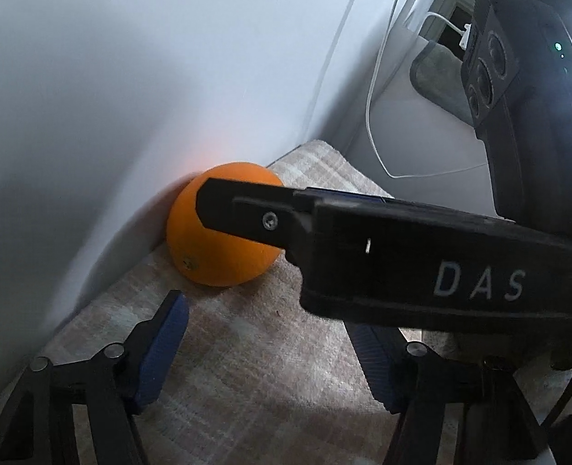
Q1. Depth to pixel (x=416, y=34), please.
A1. roughly 0.317 m

Q2. Depth to pixel (x=345, y=49), please.
A2. roughly 0.223 m

Q3. Depth to pixel (x=305, y=200), please.
A3. roughly 0.073 m

Q4. Depth to pixel (x=140, y=165), please.
A4. roughly 0.105 m

Q5. Depth to pixel (x=166, y=52), please.
A5. roughly 0.076 m

Q6. Depth to pixel (x=233, y=107), please.
A6. roughly 0.139 m

Q7. Work out how far pixel (x=167, y=166) is from the camera's viewpoint.
A7. roughly 0.123 m

Q8. Pixel (x=167, y=166) from pixel (x=140, y=165), distance?
A8. roughly 0.019 m

